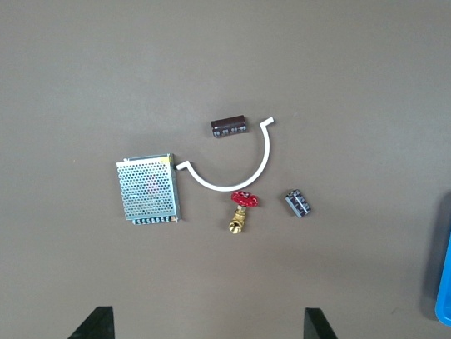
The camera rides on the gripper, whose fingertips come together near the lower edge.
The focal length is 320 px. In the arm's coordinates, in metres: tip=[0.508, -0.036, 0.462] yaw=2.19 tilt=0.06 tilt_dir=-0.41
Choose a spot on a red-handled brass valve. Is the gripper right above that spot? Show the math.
Red-handled brass valve: at (241, 210)
Spot straight below the gripper: (236, 207)
Offset right in the image ≈ 0.009 m
Offset up in the image ≈ -0.005 m
Image right, in the arm's axes = (cos(yaw), sin(yaw)) = (cos(2.19), sin(2.19)) = (-0.580, 0.814)
Image up, in the arm's axes = (-sin(yaw), cos(yaw)) = (-0.814, -0.580)
Move = offset right * image right + offset up * image up = 0.009 * (-0.580, 0.814) + (-0.005) * (-0.814, -0.580) = (-0.001, 0.010) m
Goal = tip + move = (0.508, -0.036) + (-0.001, 0.010) = (0.507, -0.026) m
Length of the move = sqrt((-0.001)^2 + 0.010^2) = 0.010 m
Lined up (within 0.02 m)? 0.010 < 0.02, so yes
